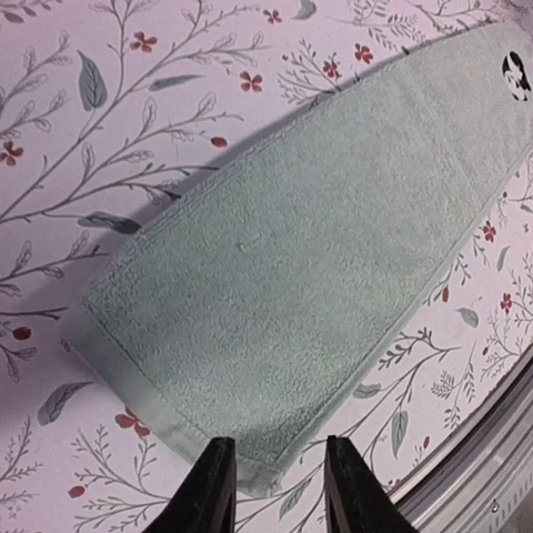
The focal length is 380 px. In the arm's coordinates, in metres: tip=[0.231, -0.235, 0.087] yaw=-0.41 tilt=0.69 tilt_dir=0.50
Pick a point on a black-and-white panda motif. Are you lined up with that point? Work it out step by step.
Black-and-white panda motif: at (513, 69)
Going straight down, the gripper lands at: (204, 388)
Offset right in the picture ≈ 0.320 m
Offset up in the picture ≈ 0.275 m
Picture right, in the arm's axes = (cos(yaw), sin(yaw)) = (cos(-0.41), sin(-0.41)) = (0.917, -0.399)
Picture up, in the arm's axes = (-sin(yaw), cos(yaw)) = (0.399, 0.917)
Move = offset right × picture right + offset up × picture up = 0.320 × (0.917, -0.399) + 0.275 × (0.399, 0.917) = (0.403, 0.124) m
New position = tip + move = (0.231, -0.235) + (0.403, 0.124) = (0.634, -0.111) m
Length of the move = √(0.403² + 0.124²) = 0.422 m
Lined up (within 0.02 m)? 0.422 ≥ 0.02, so no
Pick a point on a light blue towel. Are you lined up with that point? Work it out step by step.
Light blue towel: at (242, 315)
Going straight down, the gripper lands at: (204, 388)
Offset right in the picture ≈ 0.018 m
Offset up in the picture ≈ 0.033 m
Picture right, in the arm's axes = (cos(yaw), sin(yaw)) = (cos(-0.41), sin(-0.41)) = (0.917, -0.399)
Picture up, in the arm's axes = (-sin(yaw), cos(yaw)) = (0.399, 0.917)
Move = offset right × picture right + offset up × picture up = 0.018 × (0.917, -0.399) + 0.033 × (0.399, 0.917) = (0.030, 0.023) m
New position = tip + move = (0.231, -0.235) + (0.030, 0.023) = (0.261, -0.212) m
Length of the move = √(0.030² + 0.023²) = 0.038 m
Lined up (within 0.02 m)? 0.038 ≥ 0.02, so no
